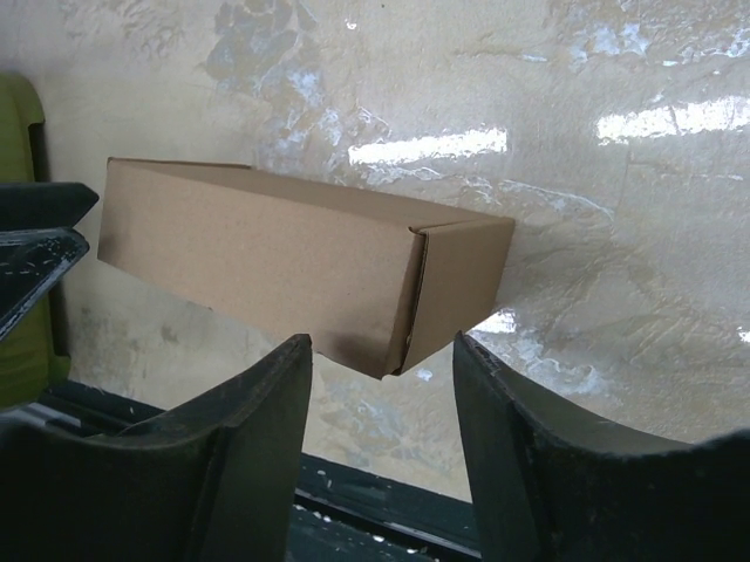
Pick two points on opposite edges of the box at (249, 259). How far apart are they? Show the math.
True size ≈ 19.8 cm
Edge pixels: (101, 231), (491, 306)
Size in pixels = √((491 - 101)² + (306 - 231)²) = 397 px
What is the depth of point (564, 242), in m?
0.21
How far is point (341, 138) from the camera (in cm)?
26.2
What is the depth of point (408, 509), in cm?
28.2
